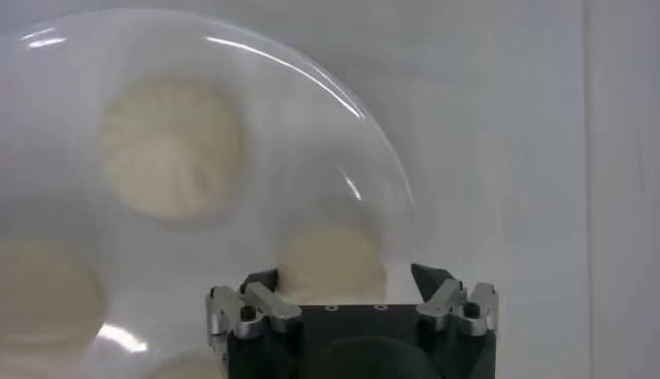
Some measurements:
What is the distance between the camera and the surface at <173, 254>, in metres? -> 0.211 m or so.
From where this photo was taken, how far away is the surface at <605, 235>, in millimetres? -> Close to 340 mm.
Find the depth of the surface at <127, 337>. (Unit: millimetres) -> Maybe 204 mm.
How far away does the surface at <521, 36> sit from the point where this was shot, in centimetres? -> It's 30.7 cm away.
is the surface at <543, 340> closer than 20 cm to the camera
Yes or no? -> no
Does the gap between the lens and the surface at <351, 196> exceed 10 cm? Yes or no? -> yes
